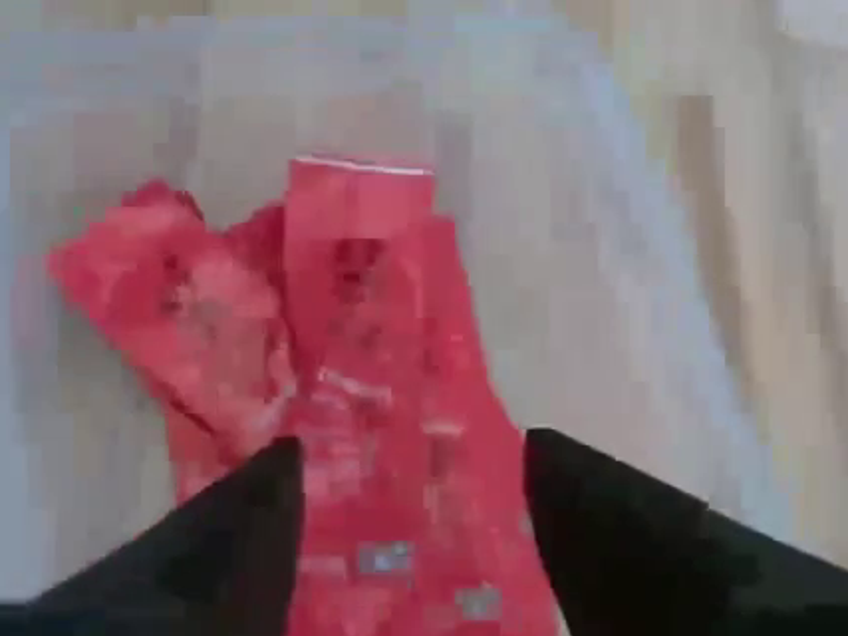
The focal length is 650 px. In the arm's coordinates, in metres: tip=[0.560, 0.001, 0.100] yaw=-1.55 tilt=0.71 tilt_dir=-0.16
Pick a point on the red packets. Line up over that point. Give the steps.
Red packets: pixel (322, 438)
Going straight down, the gripper lands at: (358, 514)
Error right in the picture ≈ -0.011 m
Error up in the picture ≈ 0.021 m
Picture right, in the arm's axes = (cos(yaw), sin(yaw)) = (cos(-1.55), sin(-1.55)) = (0.021, -1.000)
Picture up, in the arm's axes = (-sin(yaw), cos(yaw)) = (1.000, 0.021)
Move = error right × picture right + error up × picture up = -0.011 × (0.021, -1.000) + 0.021 × (1.000, 0.021) = (0.021, 0.011) m
New position = tip + move = (0.560, 0.001) + (0.021, 0.011) = (0.581, 0.012) m
Length of the move = √(0.021² + 0.011²) = 0.024 m
Lined up before moving (within 0.02 m)? 0.024 ≥ 0.02, so no
